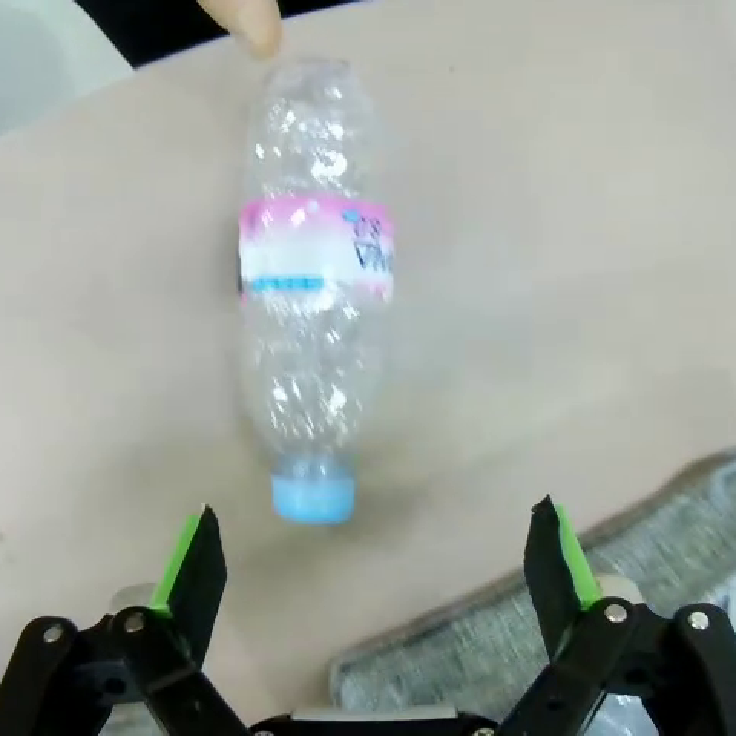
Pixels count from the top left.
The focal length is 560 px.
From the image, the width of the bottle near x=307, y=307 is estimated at 5.5 cm.
